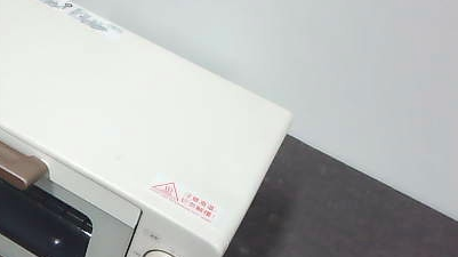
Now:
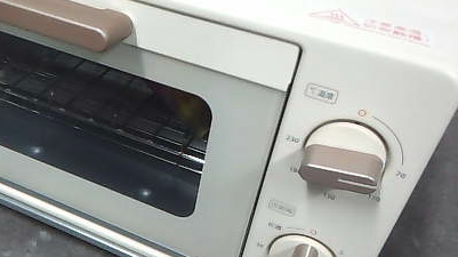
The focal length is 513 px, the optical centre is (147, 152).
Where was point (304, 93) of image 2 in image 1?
[143, 232]
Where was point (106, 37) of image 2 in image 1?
[27, 183]
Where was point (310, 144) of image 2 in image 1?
out of view
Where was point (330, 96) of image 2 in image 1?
[156, 238]
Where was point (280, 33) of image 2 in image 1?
[131, 199]
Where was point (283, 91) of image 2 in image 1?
[132, 228]
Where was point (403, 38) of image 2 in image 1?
[199, 213]
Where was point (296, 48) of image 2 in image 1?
[139, 209]
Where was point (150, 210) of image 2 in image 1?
out of view
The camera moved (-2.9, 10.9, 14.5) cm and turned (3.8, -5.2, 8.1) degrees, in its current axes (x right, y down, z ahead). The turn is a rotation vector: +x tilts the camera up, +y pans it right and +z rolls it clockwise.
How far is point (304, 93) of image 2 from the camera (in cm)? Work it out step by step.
Same point in image 1: (143, 232)
Lens distortion: small
Corrected for the turn = (143, 232) rotated by (-3.8, 5.2, -8.1) degrees = (204, 264)
Shift in y = 264 - 93 = 171 px
Pixels from centre = 264 - 152 = 112 px
Depth = (focal length × move down - pixels from centre × move ahead) / shift = (513 × 10.9 - 112 × 14.5) / 171 = (5591.7 - 1624) / 171 = 3967.7 / 171 = 23.2 cm
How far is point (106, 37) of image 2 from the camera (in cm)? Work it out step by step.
Same point in image 1: (27, 183)
Lens distortion: small
Corrected for the turn = (27, 183) rotated by (-3.8, 5.2, -8.1) degrees = (82, 230)
Shift in y = 230 - 37 = 193 px
Pixels from centre = 230 - 152 = 78 px
Depth = (focal length × move down - pixels from centre × move ahead) / shift = (513 × 10.9 - 78 × 14.5) / 193 = (5591.7 - 1131) / 193 = 4460.7 / 193 = 23.1 cm
